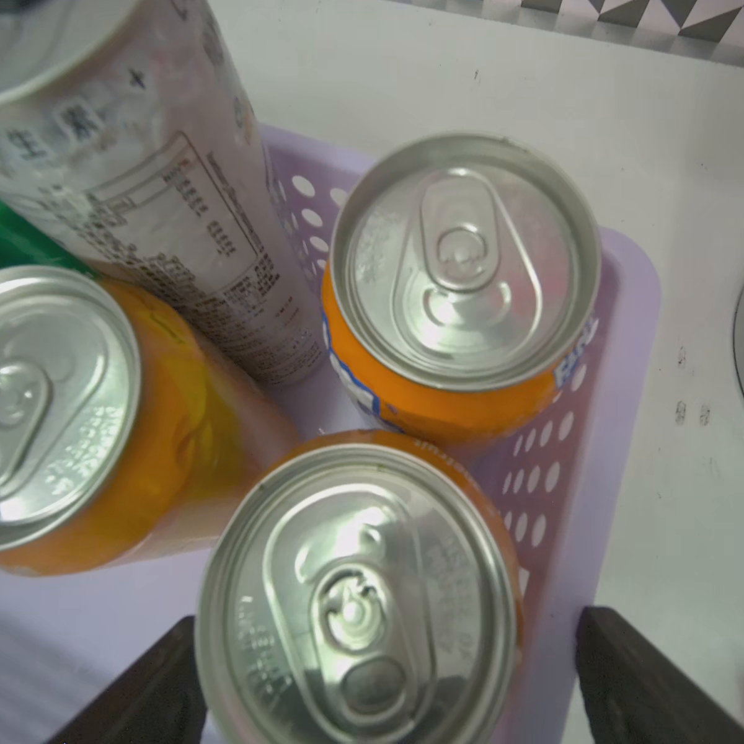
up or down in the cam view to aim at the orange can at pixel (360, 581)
up
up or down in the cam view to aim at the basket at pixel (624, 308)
up
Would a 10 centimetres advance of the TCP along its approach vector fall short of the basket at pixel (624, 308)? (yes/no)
no
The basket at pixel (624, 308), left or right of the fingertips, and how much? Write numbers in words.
right: seven centimetres
